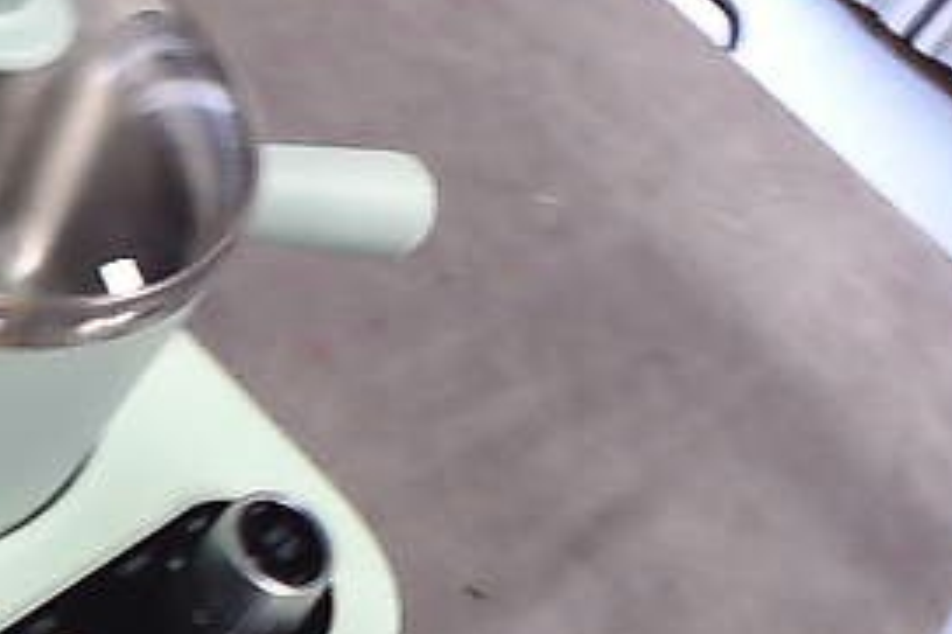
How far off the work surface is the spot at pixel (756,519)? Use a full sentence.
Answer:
Measured up from the work surface, the spot at pixel (756,519) is at 0.0 cm.
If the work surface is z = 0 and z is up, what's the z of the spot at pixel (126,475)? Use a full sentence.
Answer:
Relative to the work surface, the height of the spot at pixel (126,475) is 5.5 cm.
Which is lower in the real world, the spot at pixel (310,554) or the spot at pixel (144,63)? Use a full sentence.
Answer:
The one that's lower is the spot at pixel (310,554).
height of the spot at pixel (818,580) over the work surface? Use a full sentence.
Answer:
Measured up from the work surface, the spot at pixel (818,580) is at 0.0 cm.
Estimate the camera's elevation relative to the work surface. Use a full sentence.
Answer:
The lens's height over the work surface is 36.6 cm.
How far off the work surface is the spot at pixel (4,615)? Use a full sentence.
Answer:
Relative to the work surface, the height of the spot at pixel (4,615) is 5.4 cm.
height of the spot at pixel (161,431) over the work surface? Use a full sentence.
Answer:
Measured up from the work surface, the spot at pixel (161,431) is at 5.4 cm.
